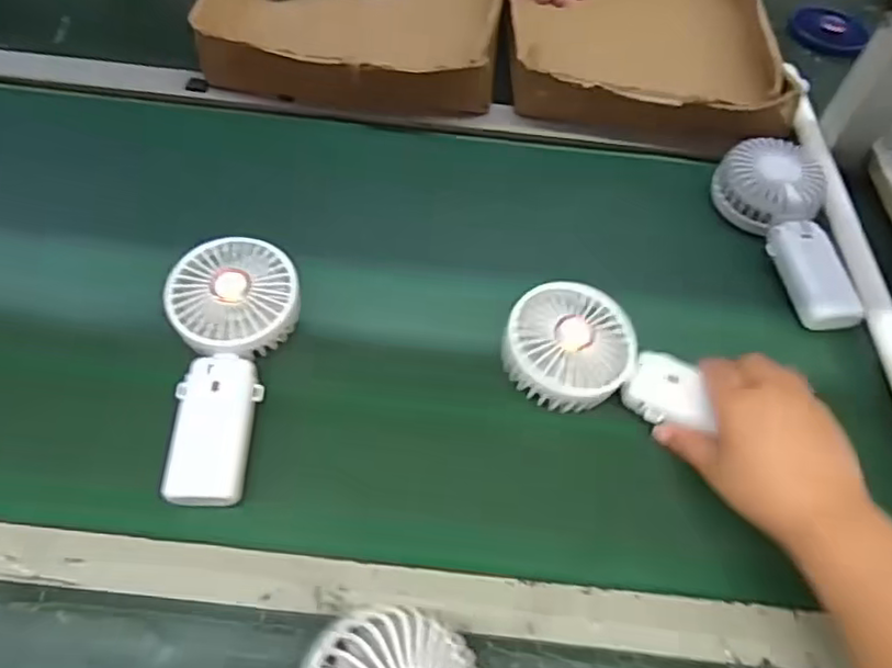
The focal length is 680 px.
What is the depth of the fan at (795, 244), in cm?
57.5
